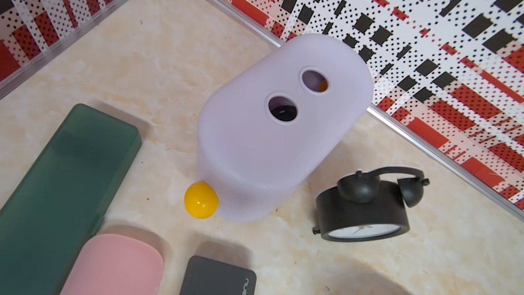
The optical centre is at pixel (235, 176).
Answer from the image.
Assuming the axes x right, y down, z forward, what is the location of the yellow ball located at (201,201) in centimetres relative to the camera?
(-3.3, 2.0, 21.1)
